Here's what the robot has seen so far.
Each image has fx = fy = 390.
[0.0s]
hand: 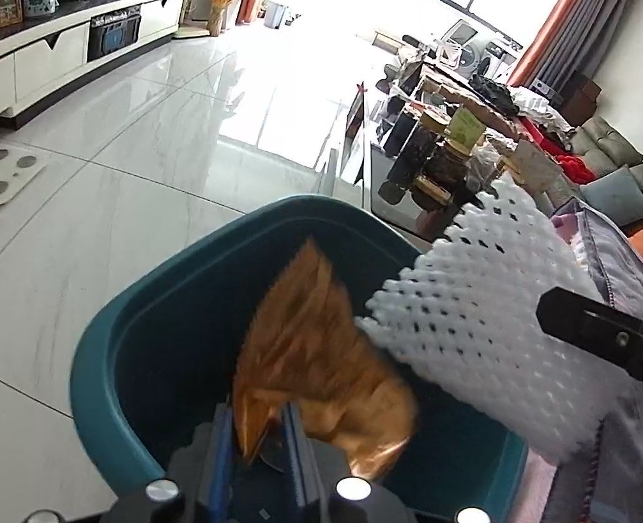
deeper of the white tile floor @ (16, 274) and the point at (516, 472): the white tile floor @ (16, 274)
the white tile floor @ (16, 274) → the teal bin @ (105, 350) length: 94.1 cm
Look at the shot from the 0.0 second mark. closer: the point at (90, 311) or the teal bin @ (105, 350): the teal bin @ (105, 350)
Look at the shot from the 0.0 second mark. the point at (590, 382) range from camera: 13.1 cm
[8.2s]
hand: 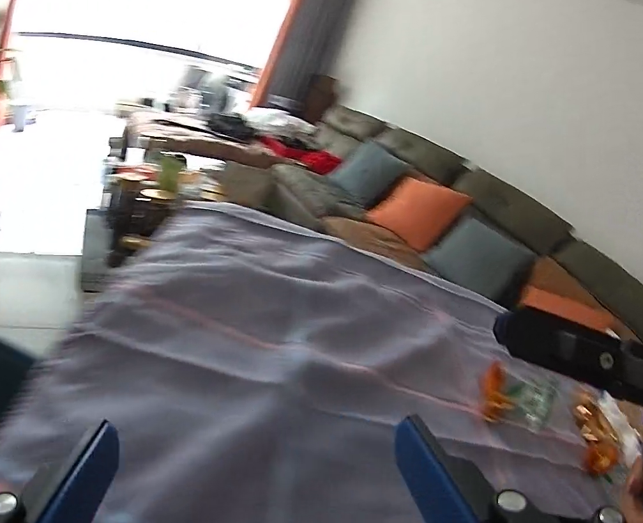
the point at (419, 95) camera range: 270.6 cm
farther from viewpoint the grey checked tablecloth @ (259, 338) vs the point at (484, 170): the point at (484, 170)
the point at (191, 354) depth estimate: 20.7 cm
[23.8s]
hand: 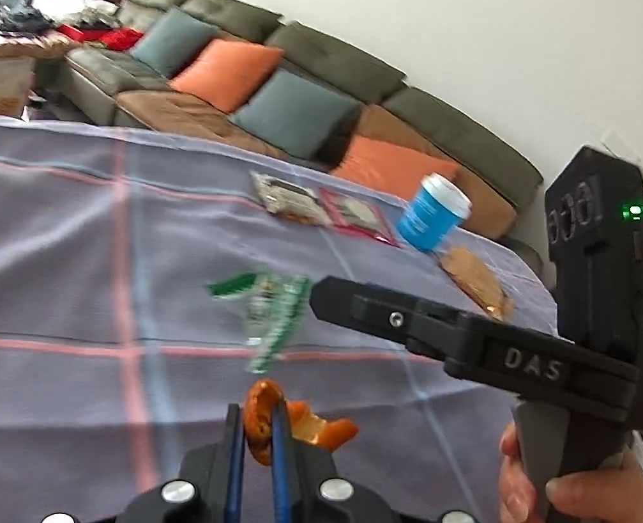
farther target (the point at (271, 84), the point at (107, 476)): the point at (271, 84)
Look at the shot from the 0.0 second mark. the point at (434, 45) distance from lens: 316.9 cm
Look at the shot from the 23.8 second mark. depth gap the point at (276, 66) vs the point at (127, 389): 152.4 cm
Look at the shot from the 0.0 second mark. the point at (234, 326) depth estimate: 21.8 cm
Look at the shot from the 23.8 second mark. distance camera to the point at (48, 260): 16.4 cm
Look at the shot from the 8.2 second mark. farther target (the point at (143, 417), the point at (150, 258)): the point at (150, 258)
